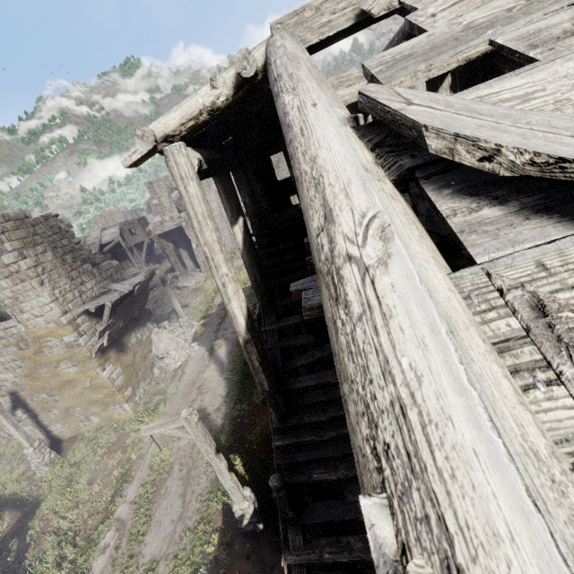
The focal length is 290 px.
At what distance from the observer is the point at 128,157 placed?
5.20 m

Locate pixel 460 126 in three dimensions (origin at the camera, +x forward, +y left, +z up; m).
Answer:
(1.25, -0.75, 0.70)

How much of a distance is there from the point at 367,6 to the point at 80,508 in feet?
58.3

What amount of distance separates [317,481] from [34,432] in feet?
59.5

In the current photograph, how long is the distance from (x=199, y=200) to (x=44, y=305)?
12780 mm

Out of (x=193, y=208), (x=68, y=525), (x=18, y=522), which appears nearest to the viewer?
(x=193, y=208)

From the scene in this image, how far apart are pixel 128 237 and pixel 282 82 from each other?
42182 millimetres

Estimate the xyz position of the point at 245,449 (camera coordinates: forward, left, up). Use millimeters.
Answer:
(11523, 1674, -6536)

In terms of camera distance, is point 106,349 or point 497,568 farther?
point 106,349

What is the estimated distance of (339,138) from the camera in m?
1.75

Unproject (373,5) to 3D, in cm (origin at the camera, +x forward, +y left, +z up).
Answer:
(336, -101, 329)

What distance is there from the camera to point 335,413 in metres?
6.39

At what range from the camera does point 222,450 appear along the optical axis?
38.3 ft

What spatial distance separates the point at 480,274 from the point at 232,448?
12760mm

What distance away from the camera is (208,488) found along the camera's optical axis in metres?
10.5

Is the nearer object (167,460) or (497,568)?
(497,568)

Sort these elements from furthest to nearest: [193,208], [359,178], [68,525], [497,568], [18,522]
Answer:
[18,522] → [68,525] → [193,208] → [359,178] → [497,568]

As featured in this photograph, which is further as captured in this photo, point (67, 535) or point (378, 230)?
point (67, 535)

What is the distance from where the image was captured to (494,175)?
4.28 ft

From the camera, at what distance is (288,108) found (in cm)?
249

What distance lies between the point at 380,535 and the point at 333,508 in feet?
20.9

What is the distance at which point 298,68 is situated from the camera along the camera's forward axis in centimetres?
274

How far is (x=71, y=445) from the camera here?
1542 centimetres
